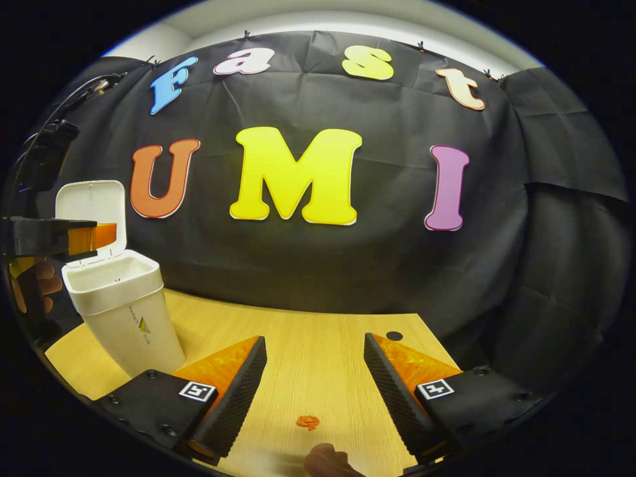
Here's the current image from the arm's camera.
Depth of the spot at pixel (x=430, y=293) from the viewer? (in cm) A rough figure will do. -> About 66 centimeters from the camera.
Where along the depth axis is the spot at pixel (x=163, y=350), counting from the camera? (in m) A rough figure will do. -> 0.29 meters from the camera.
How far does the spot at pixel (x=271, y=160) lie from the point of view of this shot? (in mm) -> Close to 573 millimeters.
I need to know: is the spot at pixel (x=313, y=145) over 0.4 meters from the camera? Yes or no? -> yes
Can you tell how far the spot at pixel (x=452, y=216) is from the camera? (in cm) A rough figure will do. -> Its depth is about 60 centimeters.
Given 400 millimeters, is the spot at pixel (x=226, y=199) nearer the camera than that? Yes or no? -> no
